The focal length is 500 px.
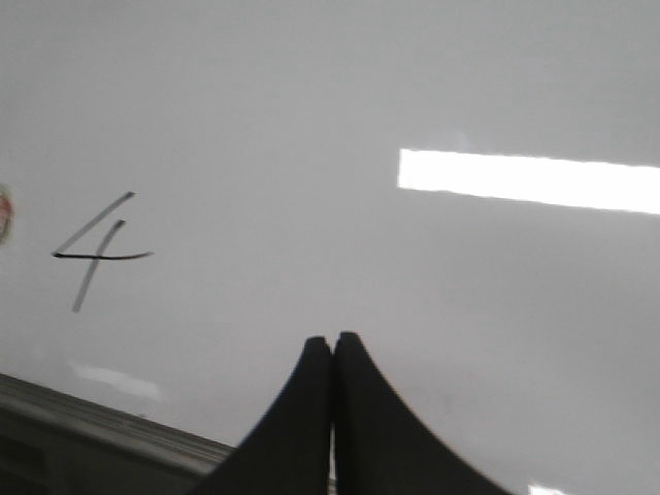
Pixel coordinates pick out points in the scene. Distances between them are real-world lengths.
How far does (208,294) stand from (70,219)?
0.131m

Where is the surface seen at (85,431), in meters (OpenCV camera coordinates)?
(-0.149, 0.117, 0.305)

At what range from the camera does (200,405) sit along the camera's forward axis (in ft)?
0.987

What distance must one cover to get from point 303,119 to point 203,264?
0.122 m

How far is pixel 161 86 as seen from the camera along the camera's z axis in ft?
1.305

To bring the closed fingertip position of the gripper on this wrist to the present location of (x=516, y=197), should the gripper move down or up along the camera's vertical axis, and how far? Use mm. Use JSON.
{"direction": "up", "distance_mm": 55}

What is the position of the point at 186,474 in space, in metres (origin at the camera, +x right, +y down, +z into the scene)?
(-0.082, 0.133, 0.284)

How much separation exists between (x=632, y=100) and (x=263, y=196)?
23.5cm

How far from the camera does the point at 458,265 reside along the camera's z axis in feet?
0.971

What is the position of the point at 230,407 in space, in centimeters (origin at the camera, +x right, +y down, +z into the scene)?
(-6.0, 10.0, 29.6)

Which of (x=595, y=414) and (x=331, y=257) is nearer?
(x=595, y=414)

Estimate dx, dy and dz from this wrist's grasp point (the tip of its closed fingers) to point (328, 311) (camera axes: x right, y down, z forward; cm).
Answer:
(-0.4, 1.4, 18.7)

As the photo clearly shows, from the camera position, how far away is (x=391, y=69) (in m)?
0.351

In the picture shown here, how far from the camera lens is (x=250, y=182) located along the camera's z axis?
0.350m

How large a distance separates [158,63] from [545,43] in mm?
287

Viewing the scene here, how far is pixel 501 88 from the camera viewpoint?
1.068ft

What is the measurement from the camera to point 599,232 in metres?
0.283

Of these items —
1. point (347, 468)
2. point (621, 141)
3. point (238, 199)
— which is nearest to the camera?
point (347, 468)

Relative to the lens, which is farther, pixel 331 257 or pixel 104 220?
pixel 104 220

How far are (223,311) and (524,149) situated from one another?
0.697 ft

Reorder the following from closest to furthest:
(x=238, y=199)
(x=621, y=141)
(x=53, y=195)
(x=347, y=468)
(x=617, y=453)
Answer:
(x=347, y=468), (x=617, y=453), (x=621, y=141), (x=238, y=199), (x=53, y=195)

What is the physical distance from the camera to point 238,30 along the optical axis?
396 millimetres

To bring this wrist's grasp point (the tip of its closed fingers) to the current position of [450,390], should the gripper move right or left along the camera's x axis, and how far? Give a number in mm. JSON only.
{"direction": "right", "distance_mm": 62}

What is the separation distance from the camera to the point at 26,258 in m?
0.369

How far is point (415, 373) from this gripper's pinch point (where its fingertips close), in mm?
174

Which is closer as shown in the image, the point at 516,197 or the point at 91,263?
the point at 516,197

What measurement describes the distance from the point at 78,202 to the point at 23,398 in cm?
13.9
